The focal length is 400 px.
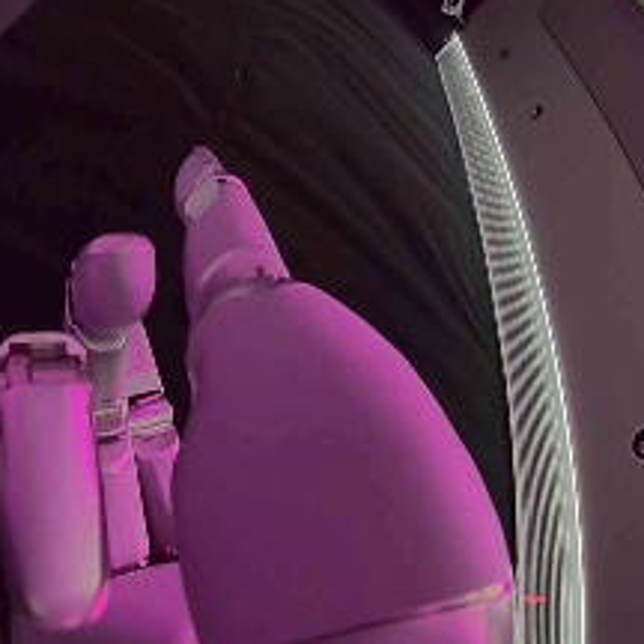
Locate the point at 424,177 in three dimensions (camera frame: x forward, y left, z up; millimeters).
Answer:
(1684, -452, 485)

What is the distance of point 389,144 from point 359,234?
53.7cm

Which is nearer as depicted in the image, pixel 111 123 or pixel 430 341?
pixel 111 123

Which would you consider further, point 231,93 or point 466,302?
point 466,302

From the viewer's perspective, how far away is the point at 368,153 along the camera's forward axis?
140.2cm

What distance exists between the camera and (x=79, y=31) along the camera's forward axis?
2.354ft

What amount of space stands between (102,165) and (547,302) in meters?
1.619

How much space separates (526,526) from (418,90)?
178.0 centimetres

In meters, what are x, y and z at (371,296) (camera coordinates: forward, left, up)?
(1.123, -0.136, 0.055)

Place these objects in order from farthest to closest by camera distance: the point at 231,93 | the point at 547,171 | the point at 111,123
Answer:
the point at 547,171, the point at 231,93, the point at 111,123

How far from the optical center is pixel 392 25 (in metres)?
2.318

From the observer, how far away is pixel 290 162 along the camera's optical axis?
1.071 meters

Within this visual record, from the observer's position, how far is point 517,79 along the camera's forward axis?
2171 millimetres

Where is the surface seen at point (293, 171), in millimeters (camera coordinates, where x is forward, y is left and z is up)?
(1069, 69, 327)

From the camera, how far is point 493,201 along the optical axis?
194.9 centimetres

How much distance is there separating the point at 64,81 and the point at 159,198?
29.7 centimetres

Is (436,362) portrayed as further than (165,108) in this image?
Yes

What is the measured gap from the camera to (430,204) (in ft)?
5.331

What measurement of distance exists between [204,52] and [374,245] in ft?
2.183

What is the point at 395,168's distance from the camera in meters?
1.507

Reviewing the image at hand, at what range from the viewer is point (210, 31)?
1.037m

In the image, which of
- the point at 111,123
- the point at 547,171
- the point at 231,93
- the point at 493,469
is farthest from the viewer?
the point at 547,171

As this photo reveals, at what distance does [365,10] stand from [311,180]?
148.5 centimetres
